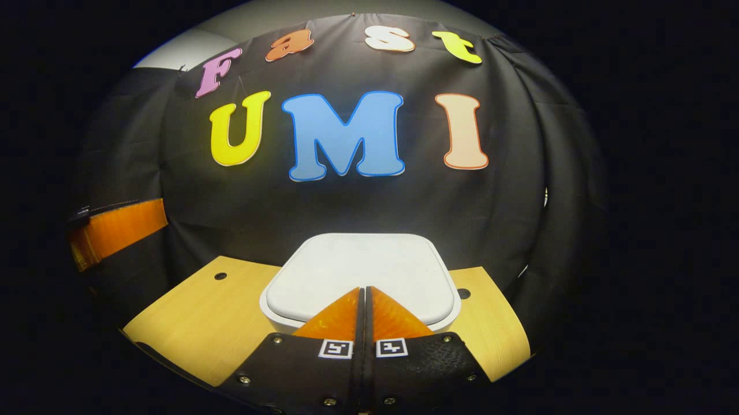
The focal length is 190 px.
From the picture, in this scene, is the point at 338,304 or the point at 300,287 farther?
the point at 300,287

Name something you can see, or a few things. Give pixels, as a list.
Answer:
- pale wood-grain bench (202, 322)

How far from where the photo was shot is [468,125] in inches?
17.79

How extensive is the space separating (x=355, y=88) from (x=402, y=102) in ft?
0.465

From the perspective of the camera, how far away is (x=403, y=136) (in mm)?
467

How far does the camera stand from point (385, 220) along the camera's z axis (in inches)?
21.18

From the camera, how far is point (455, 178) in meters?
0.502

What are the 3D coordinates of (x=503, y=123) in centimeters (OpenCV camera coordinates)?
(48.0, -35.2, 43.8)

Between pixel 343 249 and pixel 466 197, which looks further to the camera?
pixel 466 197

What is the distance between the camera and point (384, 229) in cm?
54.7

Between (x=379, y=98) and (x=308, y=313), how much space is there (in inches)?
21.71

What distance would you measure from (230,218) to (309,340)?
2.141 feet

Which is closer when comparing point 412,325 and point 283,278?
point 412,325

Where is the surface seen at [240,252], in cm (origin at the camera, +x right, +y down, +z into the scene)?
(-48.3, 17.9, 57.1)

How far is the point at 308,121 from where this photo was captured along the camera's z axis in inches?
17.32

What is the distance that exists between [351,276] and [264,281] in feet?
1.503

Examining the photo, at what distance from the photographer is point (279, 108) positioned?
42.7cm

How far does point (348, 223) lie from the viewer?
0.537 m
